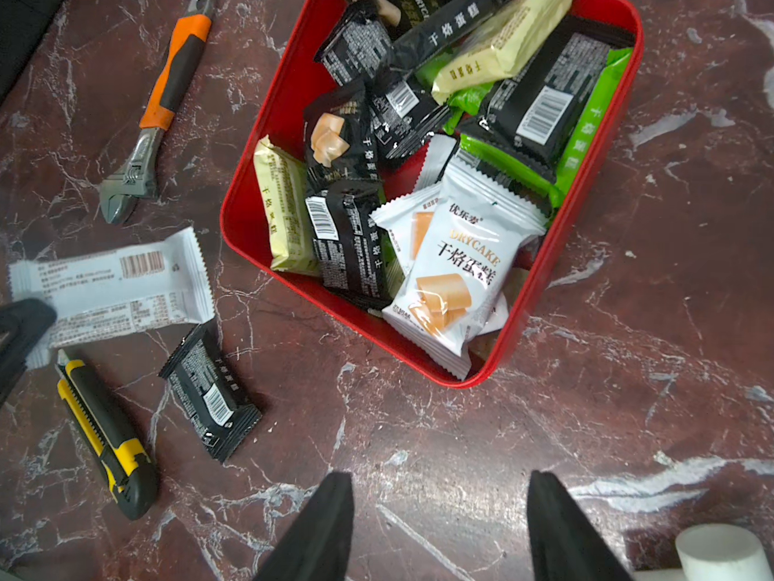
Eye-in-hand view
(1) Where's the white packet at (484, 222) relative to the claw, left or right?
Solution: right
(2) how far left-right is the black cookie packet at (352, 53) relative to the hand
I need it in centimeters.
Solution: left 5.4 centimeters
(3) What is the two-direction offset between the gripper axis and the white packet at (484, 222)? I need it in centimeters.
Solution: right 2.0 centimeters, up 2.4 centimeters
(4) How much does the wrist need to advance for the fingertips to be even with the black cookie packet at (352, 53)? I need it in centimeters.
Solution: 20.7 centimeters
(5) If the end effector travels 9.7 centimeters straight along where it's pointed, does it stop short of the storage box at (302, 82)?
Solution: yep
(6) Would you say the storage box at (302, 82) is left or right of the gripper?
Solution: left
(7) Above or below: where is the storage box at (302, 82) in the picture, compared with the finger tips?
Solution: above
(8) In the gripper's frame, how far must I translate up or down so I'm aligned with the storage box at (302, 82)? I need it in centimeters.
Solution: up 7.6 centimeters
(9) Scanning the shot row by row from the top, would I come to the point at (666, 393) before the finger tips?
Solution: yep
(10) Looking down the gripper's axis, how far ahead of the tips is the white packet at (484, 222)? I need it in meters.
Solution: 0.112 meters
